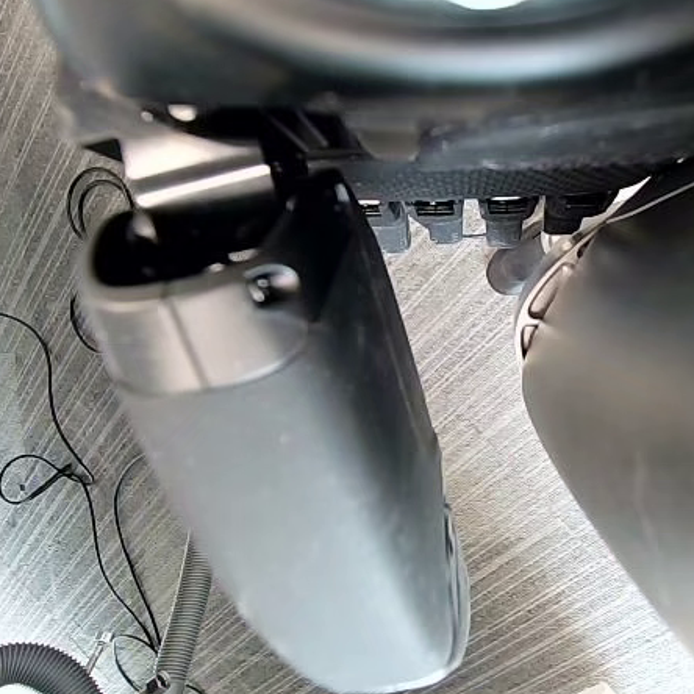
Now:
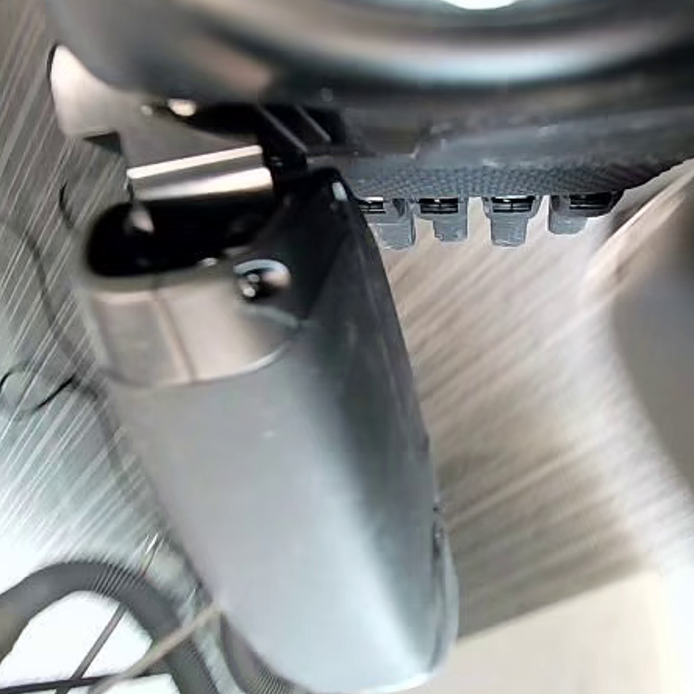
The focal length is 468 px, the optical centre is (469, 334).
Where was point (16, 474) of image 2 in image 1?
[12, 560]
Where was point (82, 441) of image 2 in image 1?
[71, 528]
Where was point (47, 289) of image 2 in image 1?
[53, 387]
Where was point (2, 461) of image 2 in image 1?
[1, 546]
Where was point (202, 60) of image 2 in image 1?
on the gripper
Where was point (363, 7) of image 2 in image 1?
on the gripper
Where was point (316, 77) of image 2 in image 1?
on the gripper
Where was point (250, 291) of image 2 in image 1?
on the gripper
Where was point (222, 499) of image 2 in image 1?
on the gripper
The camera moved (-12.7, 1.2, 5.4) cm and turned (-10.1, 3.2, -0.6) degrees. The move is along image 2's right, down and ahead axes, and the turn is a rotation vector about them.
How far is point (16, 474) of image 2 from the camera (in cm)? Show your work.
In image 1: (12, 560)
Lens distortion: too large to triangulate
Depth by eye ≈ 106.5 cm
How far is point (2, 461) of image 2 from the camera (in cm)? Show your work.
In image 1: (1, 546)
Lens distortion: too large to triangulate
Depth by eye ≈ 106.1 cm
